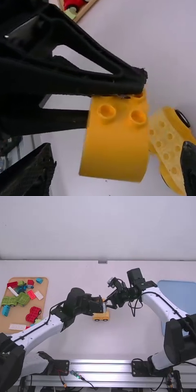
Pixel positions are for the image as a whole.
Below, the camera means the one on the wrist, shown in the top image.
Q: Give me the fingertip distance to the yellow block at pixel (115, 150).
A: 0.006 meters
